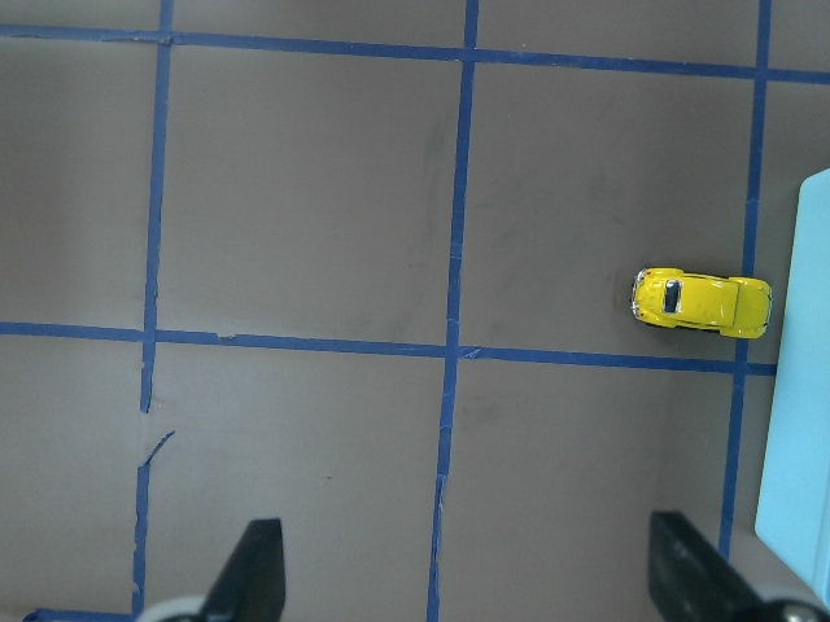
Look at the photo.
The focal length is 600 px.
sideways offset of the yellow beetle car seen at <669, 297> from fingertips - 17.9 cm right.
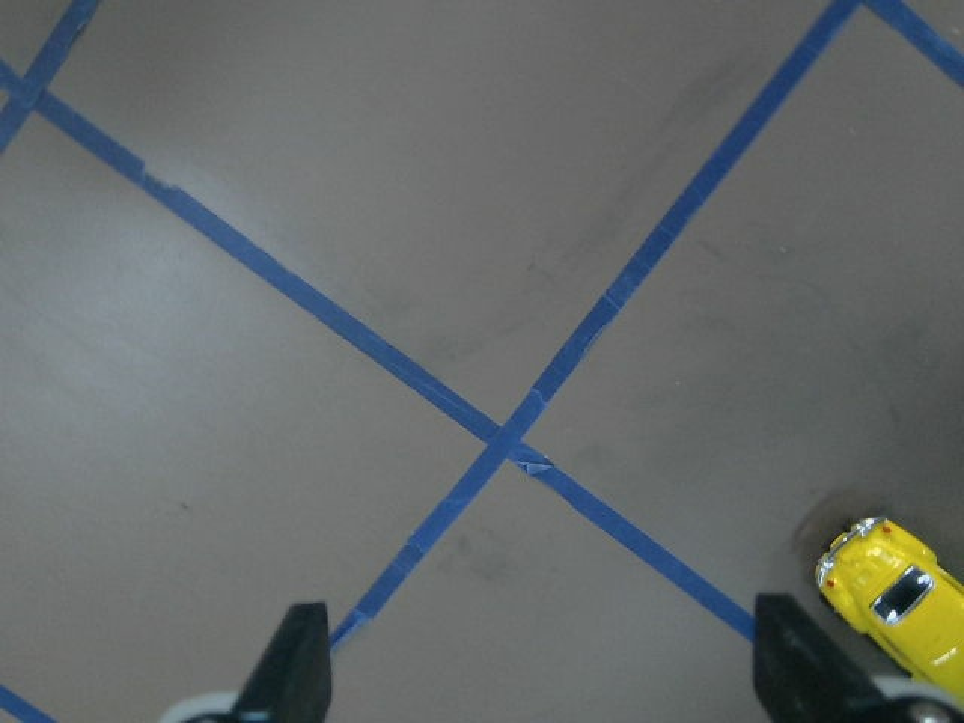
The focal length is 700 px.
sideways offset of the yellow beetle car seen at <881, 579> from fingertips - 15.4 cm right.
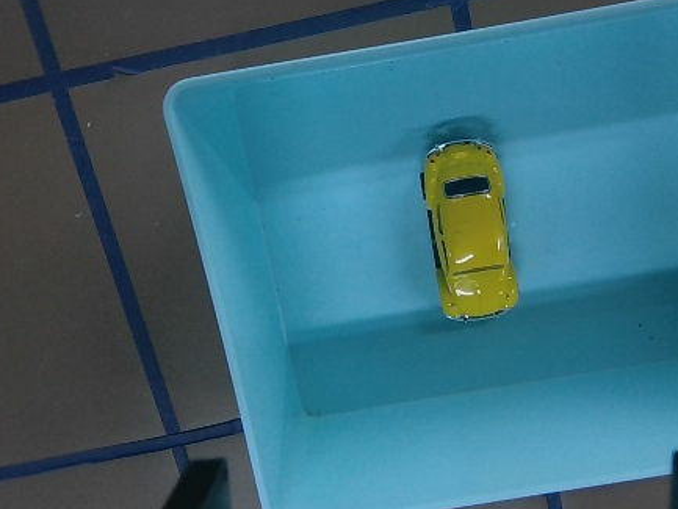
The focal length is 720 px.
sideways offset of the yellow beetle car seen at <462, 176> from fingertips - 2.8 cm right.
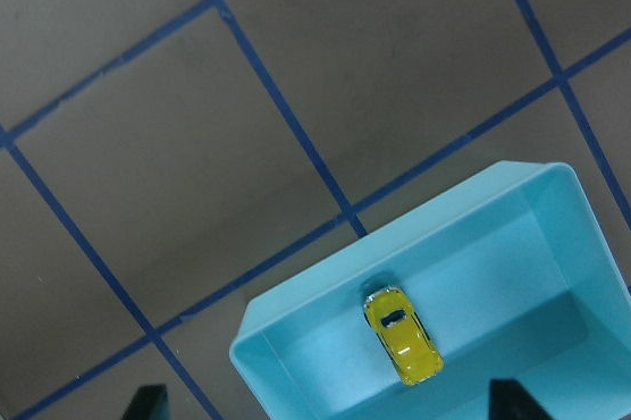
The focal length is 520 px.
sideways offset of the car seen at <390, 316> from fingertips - 9.0 cm right.
